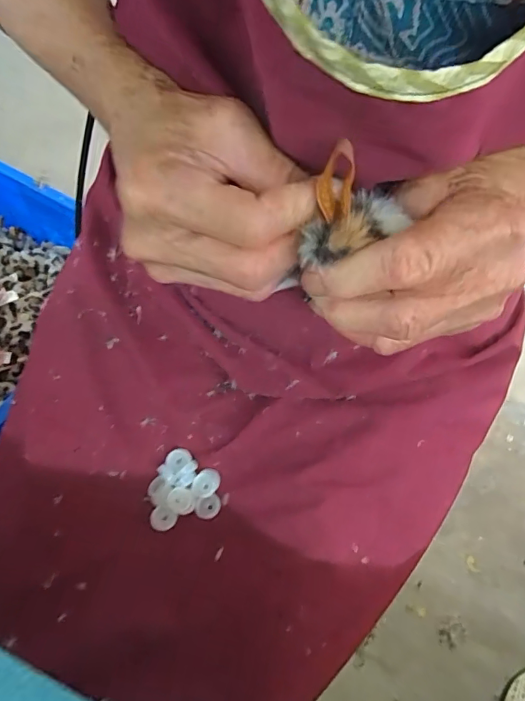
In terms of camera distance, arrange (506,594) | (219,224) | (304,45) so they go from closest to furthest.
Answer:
(304,45) < (219,224) < (506,594)

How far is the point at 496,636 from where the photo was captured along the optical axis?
0.785 metres

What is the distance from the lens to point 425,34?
0.166 m

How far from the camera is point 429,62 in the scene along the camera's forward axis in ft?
0.562

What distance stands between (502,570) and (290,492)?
29.01 inches

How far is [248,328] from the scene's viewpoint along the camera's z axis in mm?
336

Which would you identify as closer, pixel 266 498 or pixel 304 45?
pixel 304 45

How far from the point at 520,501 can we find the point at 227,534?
0.806m

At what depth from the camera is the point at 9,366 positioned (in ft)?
2.581

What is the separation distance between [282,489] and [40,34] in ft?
0.991

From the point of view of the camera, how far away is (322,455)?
1.010ft

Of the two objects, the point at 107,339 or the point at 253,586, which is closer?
the point at 253,586

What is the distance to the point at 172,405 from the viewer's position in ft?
1.098

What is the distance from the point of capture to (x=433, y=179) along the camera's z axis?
0.193 m

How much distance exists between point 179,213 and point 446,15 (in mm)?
115

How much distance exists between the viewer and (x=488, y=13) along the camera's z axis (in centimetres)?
15.8

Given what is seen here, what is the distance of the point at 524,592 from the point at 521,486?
0.631ft

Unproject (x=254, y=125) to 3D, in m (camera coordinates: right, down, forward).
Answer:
(-0.003, -0.092, 0.191)

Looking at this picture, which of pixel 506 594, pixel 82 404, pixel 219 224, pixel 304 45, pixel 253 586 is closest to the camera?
pixel 304 45

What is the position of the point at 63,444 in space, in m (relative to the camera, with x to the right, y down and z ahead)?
(-0.135, 0.064, 0.317)

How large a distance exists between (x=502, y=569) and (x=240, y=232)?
0.911 meters

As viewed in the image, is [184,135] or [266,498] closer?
[184,135]

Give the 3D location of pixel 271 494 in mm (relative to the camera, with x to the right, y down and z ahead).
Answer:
(6, 96, 312)
